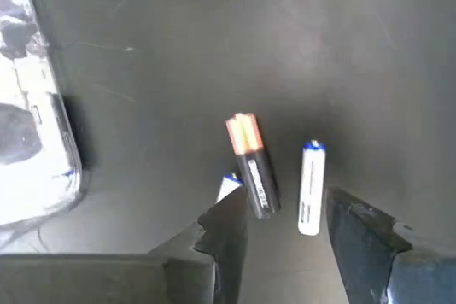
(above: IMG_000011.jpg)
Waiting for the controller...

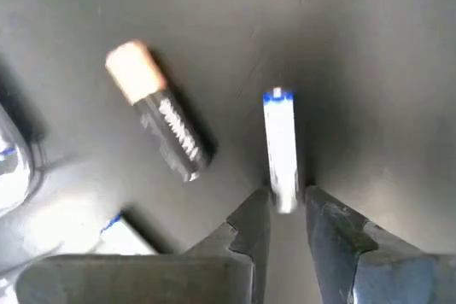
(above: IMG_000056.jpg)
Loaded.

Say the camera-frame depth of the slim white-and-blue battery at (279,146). approximately 0.099 m
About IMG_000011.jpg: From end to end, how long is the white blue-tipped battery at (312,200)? approximately 0.046 m
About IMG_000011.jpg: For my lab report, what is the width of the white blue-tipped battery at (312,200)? approximately 0.010 m
